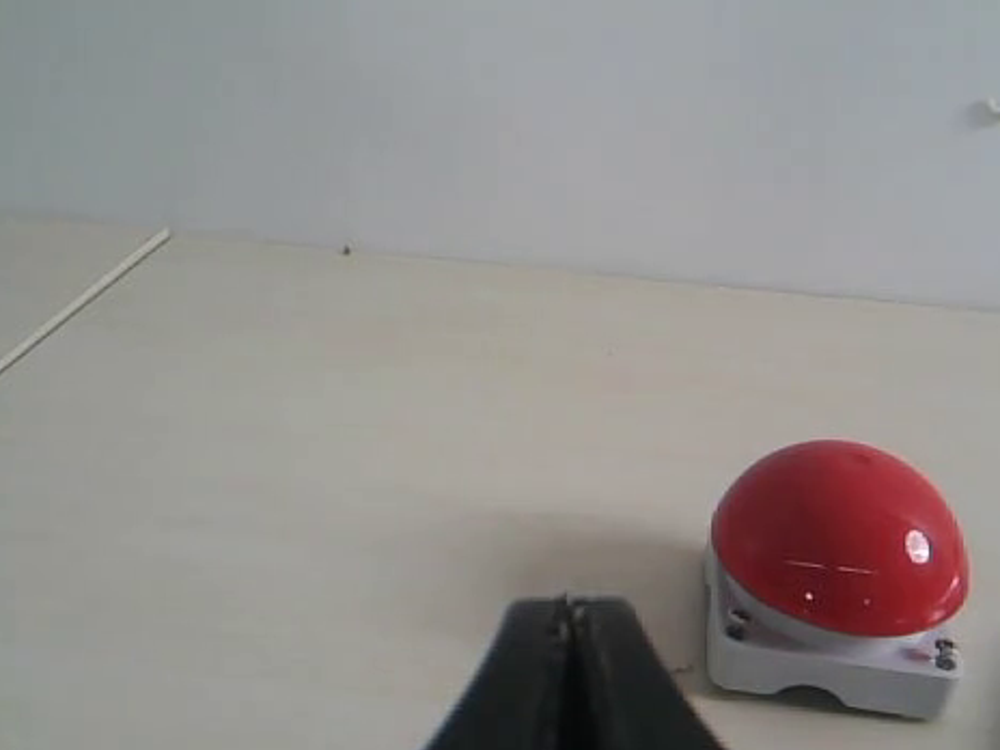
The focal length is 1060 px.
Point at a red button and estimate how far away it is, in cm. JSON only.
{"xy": [839, 537], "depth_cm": 36.0}
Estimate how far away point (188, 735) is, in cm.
36.3
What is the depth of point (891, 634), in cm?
35.6
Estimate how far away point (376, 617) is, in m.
0.418
